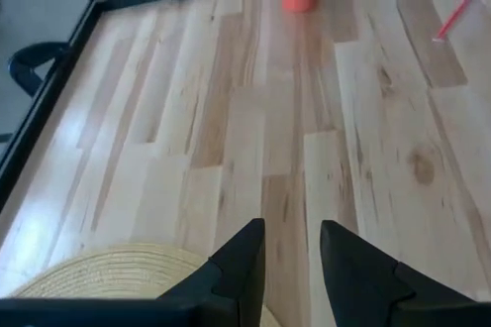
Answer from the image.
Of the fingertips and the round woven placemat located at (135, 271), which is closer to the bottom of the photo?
The round woven placemat located at (135, 271) is closer to the bottom edge than the fingertips.
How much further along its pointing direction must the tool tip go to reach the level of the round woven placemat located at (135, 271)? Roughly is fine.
16cm ahead.
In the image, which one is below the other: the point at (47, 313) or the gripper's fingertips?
In the image, the point at (47, 313) is below the gripper's fingertips.
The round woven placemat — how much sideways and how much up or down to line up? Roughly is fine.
Needs 14cm left and 13cm down to point at the round woven placemat.
